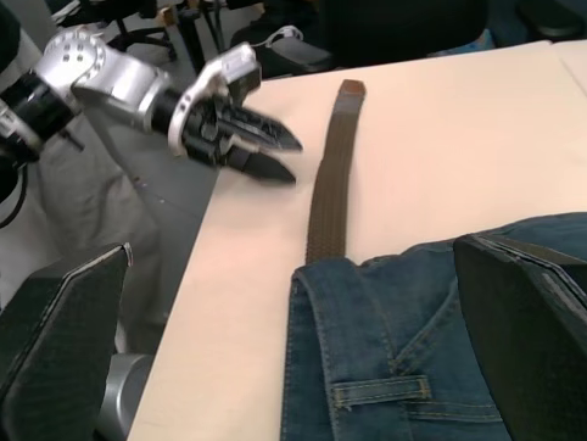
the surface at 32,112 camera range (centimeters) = 40.3
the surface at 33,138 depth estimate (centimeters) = 40.7
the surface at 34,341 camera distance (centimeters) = 6.2
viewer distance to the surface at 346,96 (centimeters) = 53.6
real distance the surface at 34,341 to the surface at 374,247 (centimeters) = 34.1
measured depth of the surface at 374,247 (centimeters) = 38.8
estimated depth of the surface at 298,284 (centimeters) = 32.9
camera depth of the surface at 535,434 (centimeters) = 7.4
